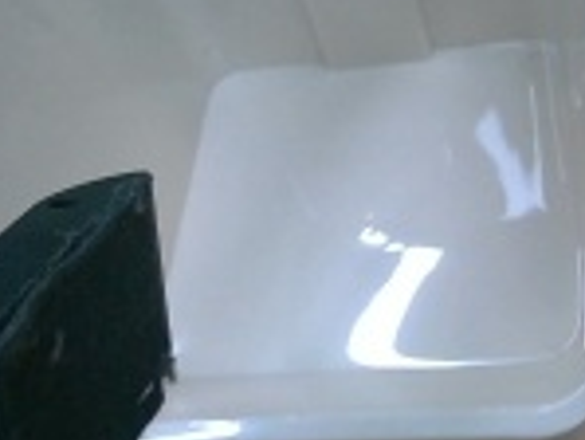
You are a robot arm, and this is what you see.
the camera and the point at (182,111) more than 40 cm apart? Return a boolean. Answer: false
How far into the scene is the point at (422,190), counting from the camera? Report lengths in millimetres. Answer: 264 mm
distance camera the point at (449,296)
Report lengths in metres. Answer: 0.240 m
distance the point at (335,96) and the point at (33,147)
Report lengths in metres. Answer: 0.105 m
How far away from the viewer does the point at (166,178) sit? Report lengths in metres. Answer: 0.285 m
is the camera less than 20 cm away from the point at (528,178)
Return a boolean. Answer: false
